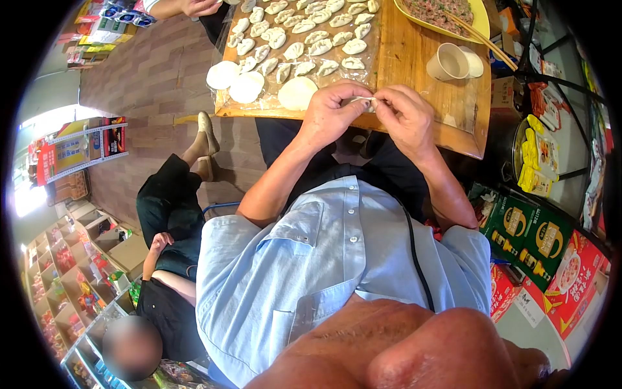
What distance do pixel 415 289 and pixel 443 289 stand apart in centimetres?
4.1

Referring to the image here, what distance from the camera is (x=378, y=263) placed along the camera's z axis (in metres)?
0.221

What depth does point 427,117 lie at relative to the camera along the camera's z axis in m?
0.222

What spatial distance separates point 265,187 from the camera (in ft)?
1.105

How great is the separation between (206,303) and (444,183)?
0.406 meters

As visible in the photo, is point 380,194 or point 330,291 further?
point 380,194

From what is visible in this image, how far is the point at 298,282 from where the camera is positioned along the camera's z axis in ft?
0.695

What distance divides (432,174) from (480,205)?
780 mm

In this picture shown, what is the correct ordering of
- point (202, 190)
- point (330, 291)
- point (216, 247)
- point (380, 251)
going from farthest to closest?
point (202, 190), point (216, 247), point (380, 251), point (330, 291)

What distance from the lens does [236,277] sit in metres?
0.226

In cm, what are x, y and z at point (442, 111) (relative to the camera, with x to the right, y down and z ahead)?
(27.8, -18.9, 33.9)

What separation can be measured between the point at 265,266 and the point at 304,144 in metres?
0.177

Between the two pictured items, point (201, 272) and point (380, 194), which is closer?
point (201, 272)

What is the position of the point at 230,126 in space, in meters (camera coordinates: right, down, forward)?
(-0.523, -0.442, 1.084)

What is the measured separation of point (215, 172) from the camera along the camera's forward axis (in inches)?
46.33

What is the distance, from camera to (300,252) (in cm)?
25.6

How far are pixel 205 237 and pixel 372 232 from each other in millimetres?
284

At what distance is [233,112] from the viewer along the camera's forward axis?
1.337 feet

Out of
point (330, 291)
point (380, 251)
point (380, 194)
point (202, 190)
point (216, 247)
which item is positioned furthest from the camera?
point (202, 190)

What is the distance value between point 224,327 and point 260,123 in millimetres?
484

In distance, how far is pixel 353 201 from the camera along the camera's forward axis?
1.194 ft

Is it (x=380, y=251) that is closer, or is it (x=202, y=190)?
(x=380, y=251)

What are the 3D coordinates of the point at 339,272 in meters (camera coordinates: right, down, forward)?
(0.028, 0.085, 0.217)
